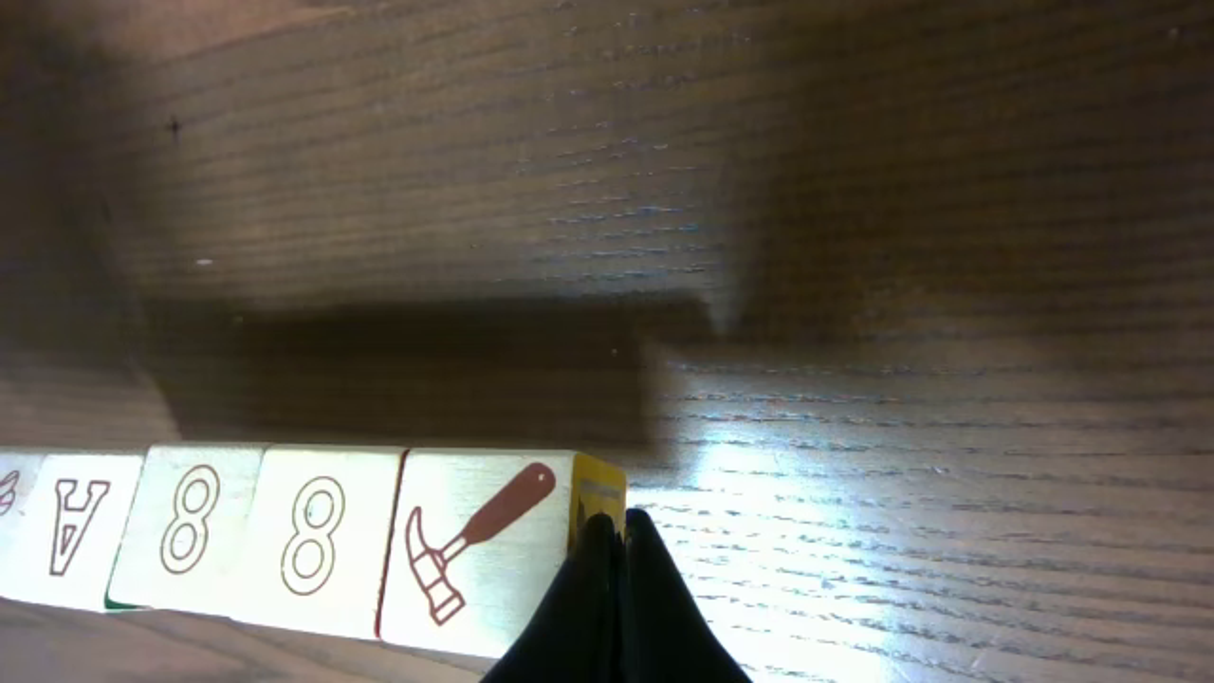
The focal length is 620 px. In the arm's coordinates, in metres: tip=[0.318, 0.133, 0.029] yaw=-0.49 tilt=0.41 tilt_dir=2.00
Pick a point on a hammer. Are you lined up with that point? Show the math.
Hammer: at (533, 482)
Where the gripper would land: (662, 471)
Gap right in the image ≈ -0.011 m
Gap up in the image ≈ 0.012 m
Image right, in the arm's axes = (cos(yaw), sin(yaw)) = (cos(-0.49), sin(-0.49)) = (0.882, -0.471)
Image up, in the arm's axes = (-sin(yaw), cos(yaw)) = (0.471, 0.882)
Move = gap right × image right + gap up × image up = -0.011 × (0.882, -0.471) + 0.012 × (0.471, 0.882) = (-0.004, 0.016) m
New position = tip + move = (0.318, 0.133) + (-0.004, 0.016) = (0.314, 0.149) m
Length of the move = √((-0.004)² + 0.016²) = 0.016 m
Lined up (within 0.02 m)? 0.016 < 0.02, so yes
